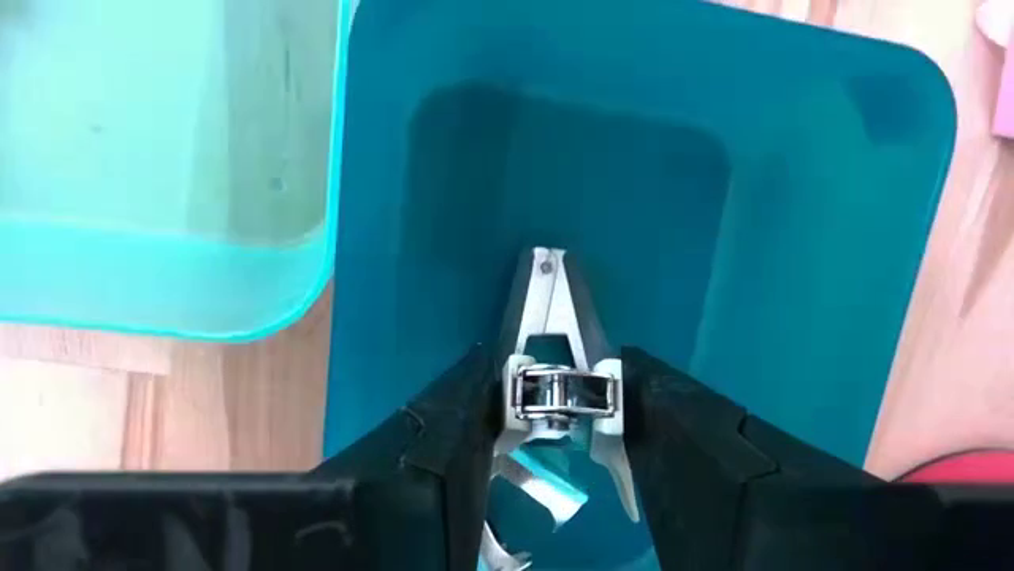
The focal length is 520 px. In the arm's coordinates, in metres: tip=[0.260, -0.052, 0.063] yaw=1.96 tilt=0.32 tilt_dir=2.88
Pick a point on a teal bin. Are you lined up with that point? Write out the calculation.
Teal bin: at (702, 141)
Where the gripper would land: (557, 380)
Gap right in the image: about 0.067 m
Gap up in the image: about 0.062 m
Image right, in the arm's axes = (cos(yaw), sin(yaw)) = (cos(1.96), sin(1.96)) = (-0.379, 0.925)
Image up, in the arm's axes = (-sin(yaw), cos(yaw)) = (-0.925, -0.379)
Move = gap right * image right + gap up * image up = 0.067 * (-0.379, 0.925) + 0.062 * (-0.925, -0.379) = (-0.083, 0.038) m
Goal = tip + move = (0.260, -0.052) + (-0.083, 0.038) = (0.177, -0.014) m
Distance to move = sqrt((-0.083)^2 + 0.038^2) = 0.091 m
Lined up (within 0.02 m)? 0.091 >= 0.02, so no
